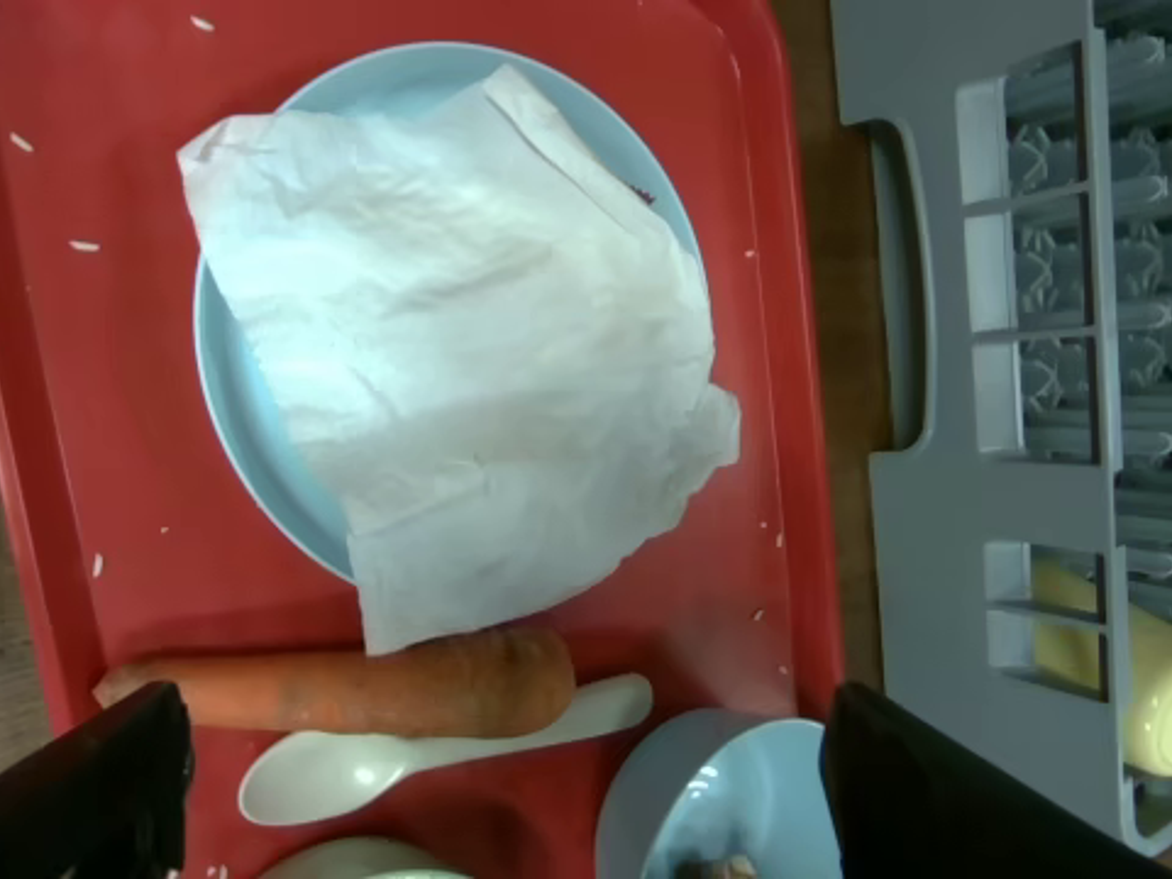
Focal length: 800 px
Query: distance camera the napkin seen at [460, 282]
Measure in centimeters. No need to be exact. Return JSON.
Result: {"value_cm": 24}
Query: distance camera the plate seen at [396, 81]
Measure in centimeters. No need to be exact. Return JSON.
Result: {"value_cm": 24}
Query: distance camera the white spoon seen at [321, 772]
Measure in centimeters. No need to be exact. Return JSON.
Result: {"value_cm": 25}
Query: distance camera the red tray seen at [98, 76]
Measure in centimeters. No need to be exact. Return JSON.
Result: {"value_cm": 22}
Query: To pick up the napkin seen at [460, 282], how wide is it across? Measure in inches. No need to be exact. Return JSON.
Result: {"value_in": 5}
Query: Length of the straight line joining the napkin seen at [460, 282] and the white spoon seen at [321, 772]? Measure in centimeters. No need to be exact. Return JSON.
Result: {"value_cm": 16}
